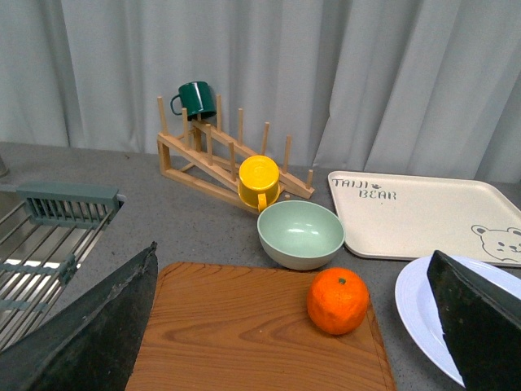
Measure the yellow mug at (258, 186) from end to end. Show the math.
Real size ~ 9.5 cm
Edge pixels: (258, 155), (258, 211)
Size in pixels = 211 - 155 = 56 px
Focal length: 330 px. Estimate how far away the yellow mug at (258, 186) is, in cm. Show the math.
Depth = focal length * real size / size in pixels = 330 * 9.5 / 56 = 56.0 cm
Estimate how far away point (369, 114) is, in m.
0.728
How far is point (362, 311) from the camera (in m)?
0.375
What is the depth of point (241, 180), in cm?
53.8
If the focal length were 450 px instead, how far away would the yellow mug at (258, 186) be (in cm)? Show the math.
Depth = focal length * real size / size in pixels = 450 * 9.5 / 56 = 76.3 cm
